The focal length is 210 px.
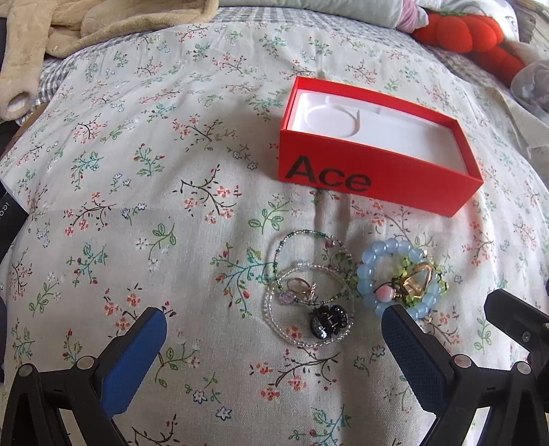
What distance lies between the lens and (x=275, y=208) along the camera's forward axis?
208 millimetres

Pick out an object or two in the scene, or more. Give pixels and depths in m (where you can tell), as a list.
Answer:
- light blue bead bracelet (369, 274)
- black clip (331, 323): 0.155 m
- open red box (377, 185): 0.200 m
- ring (296, 284)

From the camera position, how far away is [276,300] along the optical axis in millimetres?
172

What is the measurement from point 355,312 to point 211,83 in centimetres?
35.2

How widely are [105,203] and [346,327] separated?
22.9cm

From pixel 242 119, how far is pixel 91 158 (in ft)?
0.597

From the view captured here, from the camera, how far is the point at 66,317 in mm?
141

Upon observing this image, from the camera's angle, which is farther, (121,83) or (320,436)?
(121,83)

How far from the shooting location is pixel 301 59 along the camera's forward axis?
35.3 cm

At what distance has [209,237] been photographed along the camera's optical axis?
0.190m

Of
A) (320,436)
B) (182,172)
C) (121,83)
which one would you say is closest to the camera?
(320,436)

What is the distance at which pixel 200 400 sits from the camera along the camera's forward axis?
12.9 cm

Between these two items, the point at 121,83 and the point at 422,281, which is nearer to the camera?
the point at 422,281

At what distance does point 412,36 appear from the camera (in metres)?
0.540

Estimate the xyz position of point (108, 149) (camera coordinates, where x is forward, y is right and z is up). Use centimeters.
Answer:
(23.0, -19.0, 9.4)

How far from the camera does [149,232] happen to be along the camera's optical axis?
0.187 meters

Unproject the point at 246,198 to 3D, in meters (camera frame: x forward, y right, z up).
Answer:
(0.209, -0.024, 0.027)

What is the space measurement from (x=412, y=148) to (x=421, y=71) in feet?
1.043
